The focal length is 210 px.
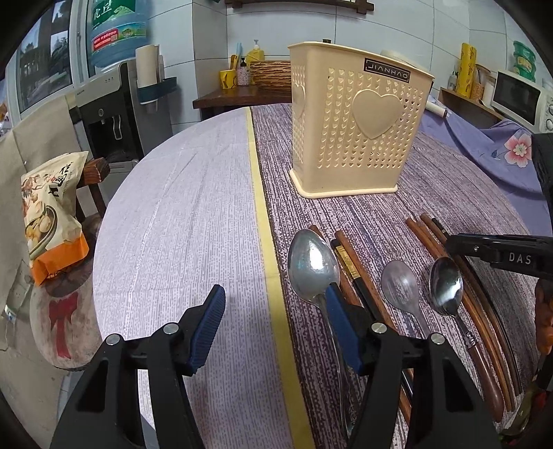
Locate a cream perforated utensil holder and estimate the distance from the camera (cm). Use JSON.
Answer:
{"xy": [356, 121], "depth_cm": 16.1}

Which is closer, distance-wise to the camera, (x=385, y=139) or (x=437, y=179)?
(x=385, y=139)

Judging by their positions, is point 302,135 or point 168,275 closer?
point 168,275

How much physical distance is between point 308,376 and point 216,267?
4.07 inches

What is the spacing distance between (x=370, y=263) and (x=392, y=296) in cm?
3.8

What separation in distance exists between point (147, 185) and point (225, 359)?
242 mm

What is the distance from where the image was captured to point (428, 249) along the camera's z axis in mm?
168

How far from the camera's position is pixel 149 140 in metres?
0.706

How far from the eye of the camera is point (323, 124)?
16.3 centimetres

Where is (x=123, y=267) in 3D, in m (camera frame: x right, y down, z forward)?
(-0.139, 0.032, 0.154)

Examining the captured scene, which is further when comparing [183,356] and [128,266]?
[128,266]

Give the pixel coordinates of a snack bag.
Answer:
[52, 214]

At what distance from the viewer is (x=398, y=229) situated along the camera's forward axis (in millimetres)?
189

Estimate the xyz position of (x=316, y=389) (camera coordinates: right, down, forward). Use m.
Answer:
(0.023, 0.091, 0.097)

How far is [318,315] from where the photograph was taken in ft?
0.435

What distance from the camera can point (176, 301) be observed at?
13.6 centimetres

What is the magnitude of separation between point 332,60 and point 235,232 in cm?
16.7

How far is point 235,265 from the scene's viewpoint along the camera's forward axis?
16.2cm

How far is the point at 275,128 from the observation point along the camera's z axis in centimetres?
37.4
